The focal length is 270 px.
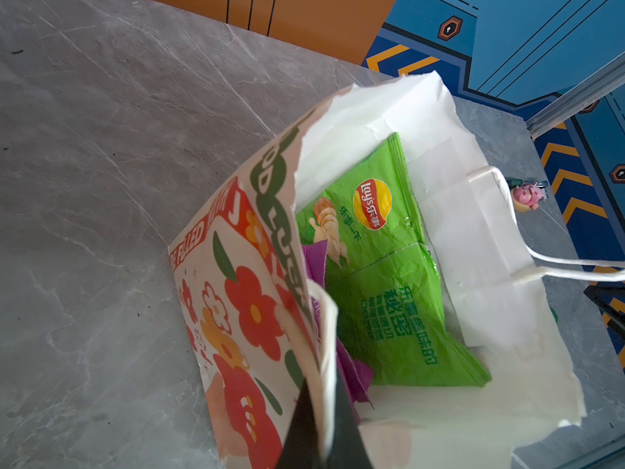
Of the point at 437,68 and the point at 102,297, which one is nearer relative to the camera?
the point at 102,297

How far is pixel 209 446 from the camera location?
11.13 inches

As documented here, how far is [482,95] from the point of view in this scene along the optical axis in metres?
0.679

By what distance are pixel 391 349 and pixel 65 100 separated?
0.459 m

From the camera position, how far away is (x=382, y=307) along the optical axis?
0.240 m

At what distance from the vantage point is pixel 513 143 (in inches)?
26.50

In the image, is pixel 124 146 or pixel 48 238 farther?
pixel 124 146

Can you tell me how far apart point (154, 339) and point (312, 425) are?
0.940 ft

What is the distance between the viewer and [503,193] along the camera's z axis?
0.196m

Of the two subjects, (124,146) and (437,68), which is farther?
(437,68)

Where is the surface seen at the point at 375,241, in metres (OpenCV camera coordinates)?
(0.055, 0.005, 0.234)

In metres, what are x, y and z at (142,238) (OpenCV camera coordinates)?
(-0.196, 0.004, 0.321)

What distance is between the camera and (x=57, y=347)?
10.59 inches

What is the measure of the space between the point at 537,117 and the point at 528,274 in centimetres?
83.3

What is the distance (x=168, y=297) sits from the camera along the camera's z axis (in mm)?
312

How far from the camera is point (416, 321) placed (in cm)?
21.8

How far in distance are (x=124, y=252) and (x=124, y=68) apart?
24.7cm
